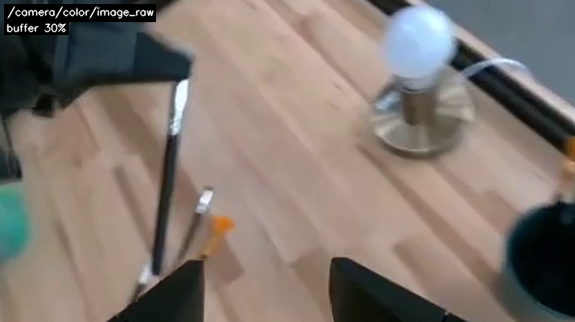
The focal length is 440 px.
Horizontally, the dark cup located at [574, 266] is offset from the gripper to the right.
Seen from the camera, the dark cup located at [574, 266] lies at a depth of 309 millimetres.
